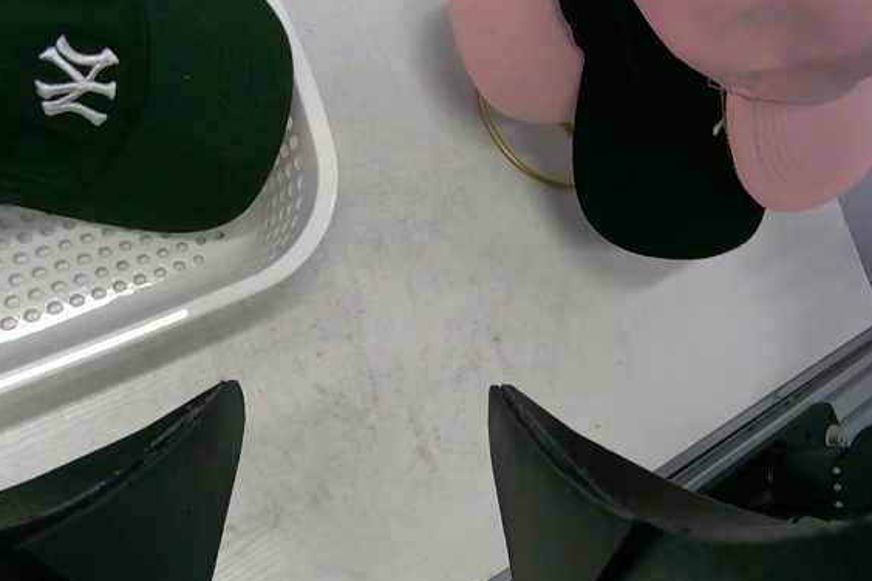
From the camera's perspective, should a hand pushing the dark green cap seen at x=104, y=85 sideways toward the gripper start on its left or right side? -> left
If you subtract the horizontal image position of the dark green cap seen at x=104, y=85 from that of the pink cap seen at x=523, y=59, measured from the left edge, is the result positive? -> yes
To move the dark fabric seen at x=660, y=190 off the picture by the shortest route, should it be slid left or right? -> right
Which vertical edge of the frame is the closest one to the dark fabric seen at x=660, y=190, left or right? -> right
